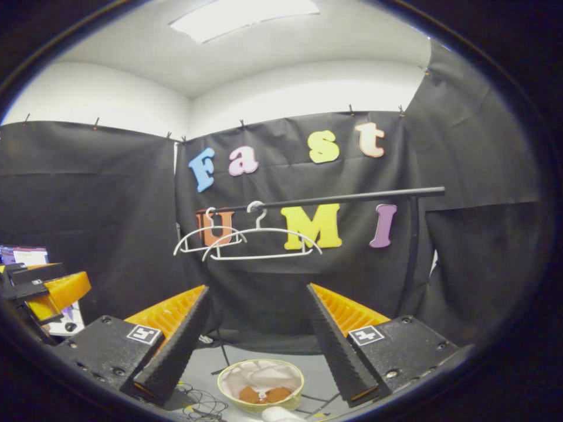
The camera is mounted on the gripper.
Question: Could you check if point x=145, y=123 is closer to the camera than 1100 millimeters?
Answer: No.

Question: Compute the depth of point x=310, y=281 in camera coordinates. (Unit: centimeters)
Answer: 108.5 centimeters.

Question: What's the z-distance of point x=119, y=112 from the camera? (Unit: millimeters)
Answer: 1217 millimeters.

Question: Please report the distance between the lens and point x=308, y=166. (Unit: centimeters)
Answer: 118.0 centimeters.

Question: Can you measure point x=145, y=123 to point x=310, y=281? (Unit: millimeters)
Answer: 2442 millimeters.

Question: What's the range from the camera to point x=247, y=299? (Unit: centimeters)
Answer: 116.2 centimeters.

